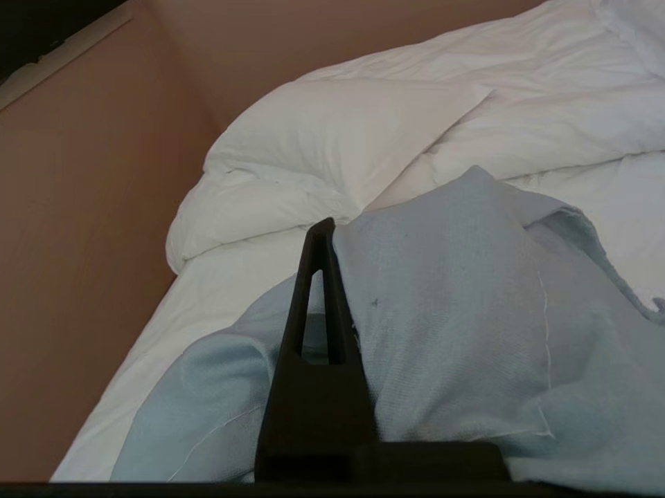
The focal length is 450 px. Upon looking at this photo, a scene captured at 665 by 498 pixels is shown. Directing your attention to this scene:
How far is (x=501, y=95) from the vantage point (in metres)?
1.07

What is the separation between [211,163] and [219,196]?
18.8cm

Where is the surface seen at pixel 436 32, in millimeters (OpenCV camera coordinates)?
(474, -1000, 2064)

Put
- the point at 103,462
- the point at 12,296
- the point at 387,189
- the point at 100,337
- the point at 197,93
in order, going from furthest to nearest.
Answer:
the point at 197,93
the point at 100,337
the point at 12,296
the point at 387,189
the point at 103,462

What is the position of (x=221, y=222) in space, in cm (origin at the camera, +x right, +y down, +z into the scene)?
(-30.8, -7.3, 121.7)

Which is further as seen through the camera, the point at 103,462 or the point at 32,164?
the point at 32,164

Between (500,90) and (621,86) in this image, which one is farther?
(500,90)

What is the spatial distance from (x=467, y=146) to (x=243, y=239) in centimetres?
62.9

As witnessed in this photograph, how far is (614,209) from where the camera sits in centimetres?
83.2

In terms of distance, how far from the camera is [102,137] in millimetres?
1963

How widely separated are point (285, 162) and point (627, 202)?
0.77 m

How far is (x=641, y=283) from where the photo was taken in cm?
71.0

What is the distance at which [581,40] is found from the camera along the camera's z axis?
1.16m

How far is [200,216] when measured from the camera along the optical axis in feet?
4.12

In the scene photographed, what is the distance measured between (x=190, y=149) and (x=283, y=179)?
1478 mm

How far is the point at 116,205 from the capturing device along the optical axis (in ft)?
6.57

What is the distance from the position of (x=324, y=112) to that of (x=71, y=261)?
1.31 meters

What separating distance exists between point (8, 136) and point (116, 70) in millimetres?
652

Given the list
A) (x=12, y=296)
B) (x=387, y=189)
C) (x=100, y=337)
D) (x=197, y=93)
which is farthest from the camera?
(x=197, y=93)

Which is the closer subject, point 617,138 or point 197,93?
point 617,138

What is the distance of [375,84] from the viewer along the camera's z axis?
1.15 m

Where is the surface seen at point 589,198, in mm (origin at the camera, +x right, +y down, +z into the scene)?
(494, -97, 872)

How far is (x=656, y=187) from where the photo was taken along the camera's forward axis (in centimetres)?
83.0
